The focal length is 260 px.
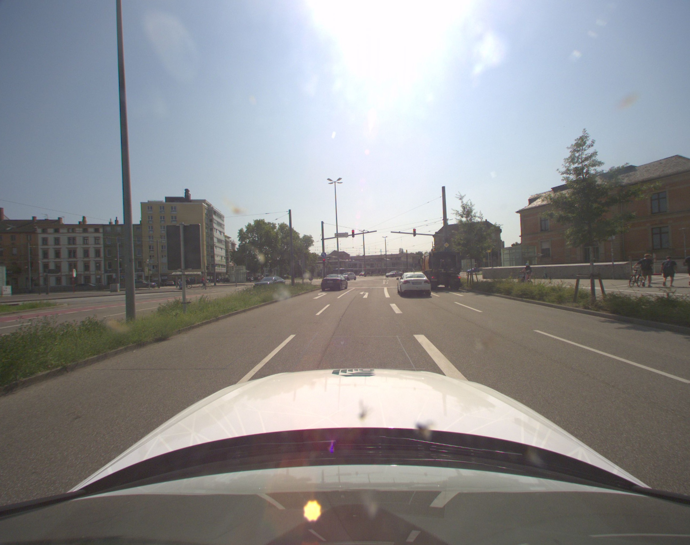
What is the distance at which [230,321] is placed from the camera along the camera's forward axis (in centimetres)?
858

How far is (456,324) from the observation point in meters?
7.31

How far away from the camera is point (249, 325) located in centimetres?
757

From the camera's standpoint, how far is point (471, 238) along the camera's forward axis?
1991cm

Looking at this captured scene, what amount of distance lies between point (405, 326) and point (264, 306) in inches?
291

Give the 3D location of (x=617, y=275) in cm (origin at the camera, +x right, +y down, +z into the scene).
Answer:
(2092, 32, 2014)

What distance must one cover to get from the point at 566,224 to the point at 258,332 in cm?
1183

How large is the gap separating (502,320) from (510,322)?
29 cm

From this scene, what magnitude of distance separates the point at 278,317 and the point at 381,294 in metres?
9.61

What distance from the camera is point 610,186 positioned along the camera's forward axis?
29.1 feet

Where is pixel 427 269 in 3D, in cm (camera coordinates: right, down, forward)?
(657, -12, 2180)

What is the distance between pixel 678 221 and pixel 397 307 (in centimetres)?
4030

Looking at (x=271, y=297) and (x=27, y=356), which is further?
(x=271, y=297)

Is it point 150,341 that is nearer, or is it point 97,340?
point 97,340

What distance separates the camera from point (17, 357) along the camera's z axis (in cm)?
366

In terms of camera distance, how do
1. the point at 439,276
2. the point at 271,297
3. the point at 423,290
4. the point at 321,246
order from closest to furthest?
the point at 271,297
the point at 423,290
the point at 439,276
the point at 321,246

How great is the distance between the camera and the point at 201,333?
679 cm

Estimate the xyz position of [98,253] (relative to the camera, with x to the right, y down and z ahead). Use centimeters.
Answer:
(-6691, -452, 6862)

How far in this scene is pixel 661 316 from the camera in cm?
675

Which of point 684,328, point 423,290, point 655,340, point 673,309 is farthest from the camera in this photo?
point 423,290

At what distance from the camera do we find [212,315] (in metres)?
8.26

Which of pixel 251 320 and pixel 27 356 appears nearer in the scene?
pixel 27 356

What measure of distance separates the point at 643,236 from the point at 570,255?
757 centimetres
